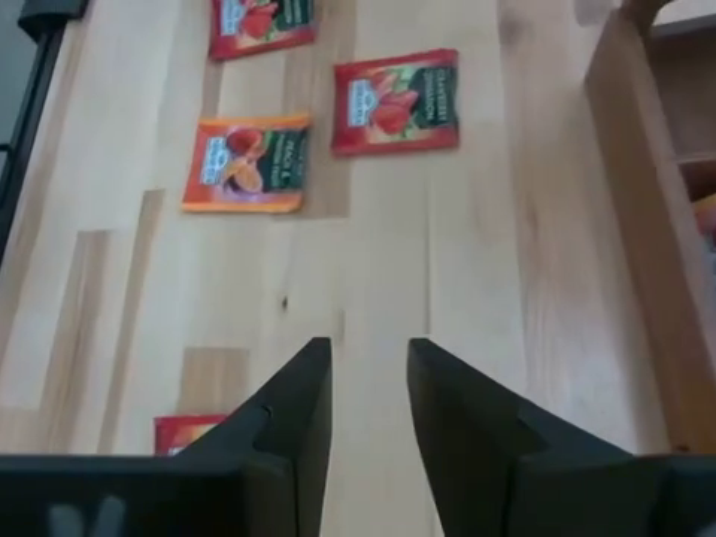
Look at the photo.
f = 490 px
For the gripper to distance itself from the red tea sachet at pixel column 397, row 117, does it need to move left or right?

left

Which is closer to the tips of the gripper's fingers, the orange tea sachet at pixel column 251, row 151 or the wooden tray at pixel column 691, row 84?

orange tea sachet

